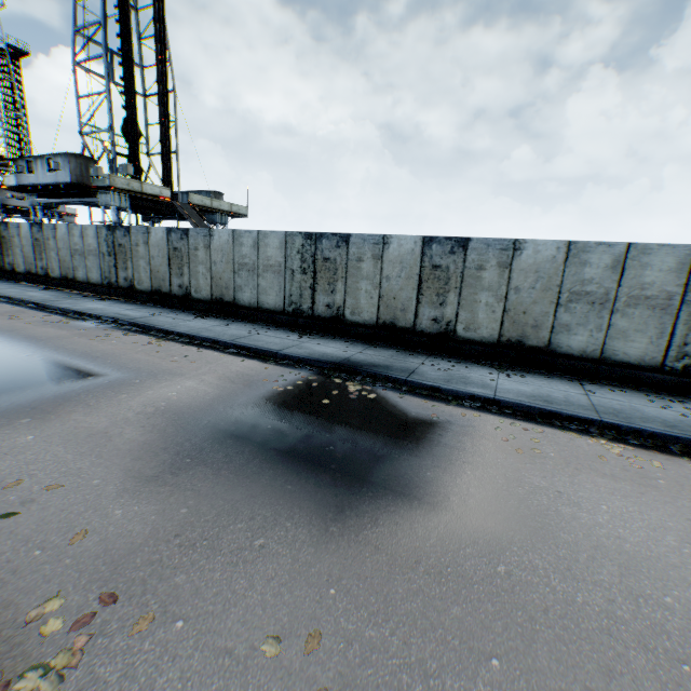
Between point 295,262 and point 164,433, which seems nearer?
point 164,433

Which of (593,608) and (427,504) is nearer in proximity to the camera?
(593,608)

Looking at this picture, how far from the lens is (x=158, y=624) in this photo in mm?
2629

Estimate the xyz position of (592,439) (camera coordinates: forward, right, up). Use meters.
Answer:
(6.10, 4.35, -1.67)

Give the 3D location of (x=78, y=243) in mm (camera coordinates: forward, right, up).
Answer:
(17594, -13608, 5196)

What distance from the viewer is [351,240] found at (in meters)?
11.2

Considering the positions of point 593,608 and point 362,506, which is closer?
point 593,608

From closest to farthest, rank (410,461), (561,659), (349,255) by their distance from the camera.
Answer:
(561,659), (410,461), (349,255)

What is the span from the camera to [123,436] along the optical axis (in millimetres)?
5172

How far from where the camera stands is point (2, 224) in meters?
20.5

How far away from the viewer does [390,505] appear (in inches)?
161

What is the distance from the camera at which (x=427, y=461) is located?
507cm

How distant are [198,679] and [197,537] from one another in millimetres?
1289

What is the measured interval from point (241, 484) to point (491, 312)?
8.12 metres

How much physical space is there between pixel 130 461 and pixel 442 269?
8.77 metres

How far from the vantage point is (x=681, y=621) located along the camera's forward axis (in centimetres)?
294

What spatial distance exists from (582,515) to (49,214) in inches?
1545

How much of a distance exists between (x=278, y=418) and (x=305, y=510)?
7.74 feet

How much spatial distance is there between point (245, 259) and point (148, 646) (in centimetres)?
1221

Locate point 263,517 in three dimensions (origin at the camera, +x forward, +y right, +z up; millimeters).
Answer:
(3771, -890, -1880)

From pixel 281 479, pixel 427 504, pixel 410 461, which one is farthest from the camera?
pixel 410 461

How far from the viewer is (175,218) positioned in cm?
3356

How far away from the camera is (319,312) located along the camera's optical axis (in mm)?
12188
